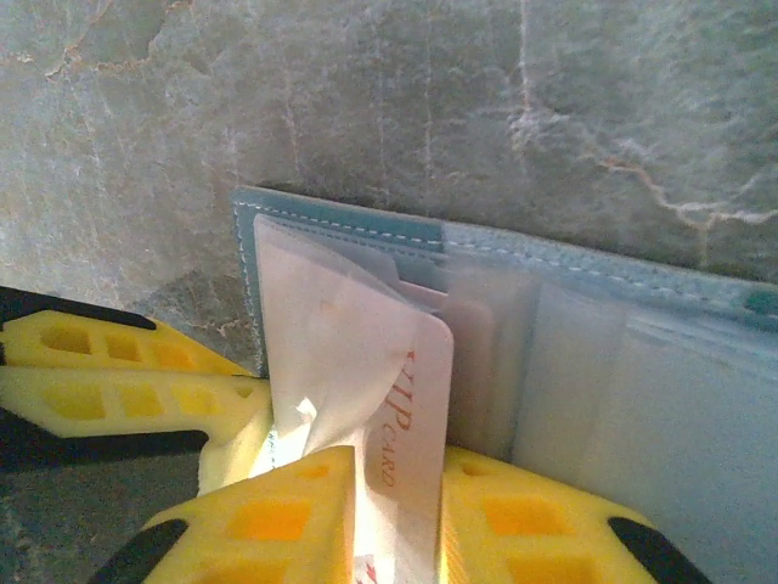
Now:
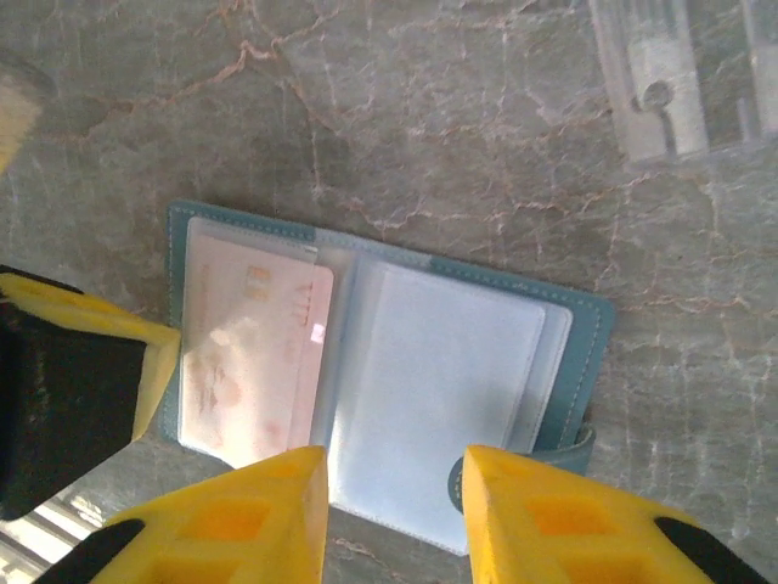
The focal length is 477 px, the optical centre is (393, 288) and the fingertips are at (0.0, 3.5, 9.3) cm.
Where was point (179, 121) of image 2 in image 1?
[255, 4]
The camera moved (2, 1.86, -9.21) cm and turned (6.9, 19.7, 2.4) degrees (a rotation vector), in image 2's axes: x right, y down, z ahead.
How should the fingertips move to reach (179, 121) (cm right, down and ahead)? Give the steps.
Match in image 1: (255, 4)
Lens distortion: small
Corrected for the turn = (255, 4) rotated by (-6.9, -19.7, -2.4) degrees = (53, 45)
Shift in x = 53 - 179 = -126 px
Pixels from centre = 53 - 393 = -340 px
Depth = (focal length * move right - pixels from centre * move ahead) / shift = (477 * 2 - (-340) * (-9.21)) / (-126) = (954 - 3131.4) / (-126) = -2177.4 / (-126) = 17.3 cm
Right of the camera = (x - centre x) * depth / focal length = (179 - 393) * 17.3 / 477 = -7.8 cm
Down from the camera = (y - centre y) * depth / focal length = (121 - 288) * 17.3 / 477 = -6.1 cm
Offset = (right, down, depth) - fingertips = (-7.8, -6.1, 17.3) - (0.0, 3.5, 9.3) = (-7.8, -9.6, 8.0) cm
Between the fingers? no
